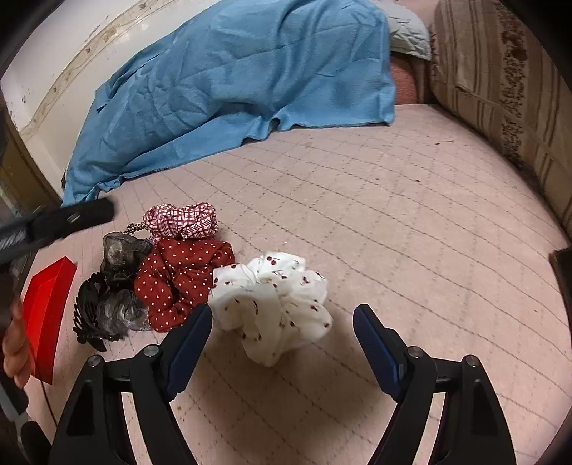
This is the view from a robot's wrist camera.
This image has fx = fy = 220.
Question: Depth reading at pixel 317,251? I need it in centimeters. Return JSON.
Answer: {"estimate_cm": 19.2}

Question: Out of pixel 231,295 and pixel 155,138, which one is the farther away? Return JSON.
Answer: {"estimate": "pixel 155,138"}

Question: So how far away from us is pixel 373,405 in this picture? I need it in centimeters. Return JSON.
Answer: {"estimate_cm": 10.7}

Question: From where this photo was taken, how far away is pixel 289,169? I need it in centimeters. Return JSON.
Answer: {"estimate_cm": 27.8}

Question: Can you tell how far pixel 256,179 is from the camera? I need it in centimeters. Return JSON.
Answer: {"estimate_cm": 28.0}

Question: What's the distance to pixel 453,281 from the camera position? I need it in centimeters. Return JSON.
Answer: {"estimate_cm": 13.9}

Question: For the log: distance between pixel 453,281 and pixel 317,251? I need it in centimeters. Return JSON.
Answer: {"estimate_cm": 12.4}

